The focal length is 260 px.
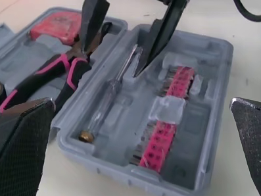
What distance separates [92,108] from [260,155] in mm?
167

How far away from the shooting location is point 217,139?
213mm

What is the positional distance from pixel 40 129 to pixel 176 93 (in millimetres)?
176

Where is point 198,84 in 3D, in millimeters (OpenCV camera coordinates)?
(65, -14, 256)

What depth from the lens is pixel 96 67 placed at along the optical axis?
26.8 centimetres

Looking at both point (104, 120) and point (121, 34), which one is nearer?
point (104, 120)

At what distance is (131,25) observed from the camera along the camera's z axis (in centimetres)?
36.3

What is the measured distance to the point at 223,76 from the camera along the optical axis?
0.869 ft

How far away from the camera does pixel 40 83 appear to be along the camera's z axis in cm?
26.0

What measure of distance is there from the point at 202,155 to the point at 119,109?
8.3 cm

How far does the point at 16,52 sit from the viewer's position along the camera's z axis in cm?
29.7

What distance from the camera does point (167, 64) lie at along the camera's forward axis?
0.909 feet

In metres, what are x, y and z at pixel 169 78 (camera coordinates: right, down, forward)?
(0.039, -0.020, 0.265)

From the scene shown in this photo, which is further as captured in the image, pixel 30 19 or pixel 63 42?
pixel 30 19

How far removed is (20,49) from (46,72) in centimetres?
6.6

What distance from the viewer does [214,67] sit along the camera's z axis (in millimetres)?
284

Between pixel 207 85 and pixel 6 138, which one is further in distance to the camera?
pixel 207 85
